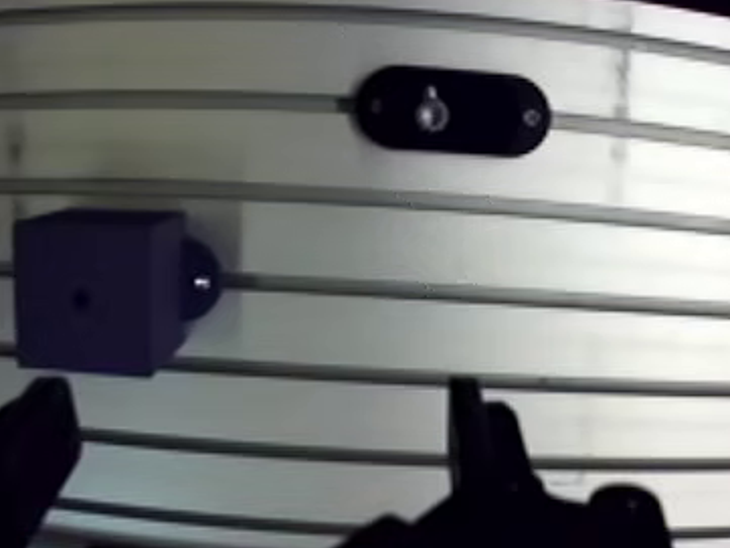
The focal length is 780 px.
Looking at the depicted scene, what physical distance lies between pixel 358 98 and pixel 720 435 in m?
0.30

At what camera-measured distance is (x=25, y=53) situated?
0.41 metres

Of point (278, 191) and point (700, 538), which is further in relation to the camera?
point (700, 538)

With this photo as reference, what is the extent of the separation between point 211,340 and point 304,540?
13.8 centimetres

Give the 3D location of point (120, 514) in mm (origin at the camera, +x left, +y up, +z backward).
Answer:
(157, -151, -460)

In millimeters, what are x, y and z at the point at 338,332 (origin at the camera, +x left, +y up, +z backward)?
(15, -33, -435)

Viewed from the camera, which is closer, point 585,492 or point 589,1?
point 589,1

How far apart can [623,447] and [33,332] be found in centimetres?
34.2

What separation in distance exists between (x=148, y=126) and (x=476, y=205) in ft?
0.62

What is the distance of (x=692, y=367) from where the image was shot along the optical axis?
43.5 cm

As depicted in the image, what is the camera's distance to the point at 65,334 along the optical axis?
365 millimetres

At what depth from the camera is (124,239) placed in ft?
1.17

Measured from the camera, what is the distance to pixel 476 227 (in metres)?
0.42

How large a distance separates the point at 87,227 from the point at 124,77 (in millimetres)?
104

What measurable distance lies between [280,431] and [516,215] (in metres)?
0.18

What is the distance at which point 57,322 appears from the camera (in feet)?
1.20

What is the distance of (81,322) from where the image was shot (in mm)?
364

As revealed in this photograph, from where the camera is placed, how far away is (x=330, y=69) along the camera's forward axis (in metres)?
0.41

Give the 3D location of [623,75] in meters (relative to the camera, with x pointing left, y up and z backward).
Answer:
(-0.144, 0.112, -0.408)

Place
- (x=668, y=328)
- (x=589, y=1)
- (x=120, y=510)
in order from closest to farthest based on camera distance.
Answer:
1. (x=589, y=1)
2. (x=668, y=328)
3. (x=120, y=510)

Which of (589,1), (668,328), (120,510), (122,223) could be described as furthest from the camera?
(120,510)

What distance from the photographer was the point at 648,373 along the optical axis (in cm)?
43.6

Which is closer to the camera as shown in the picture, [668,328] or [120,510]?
[668,328]
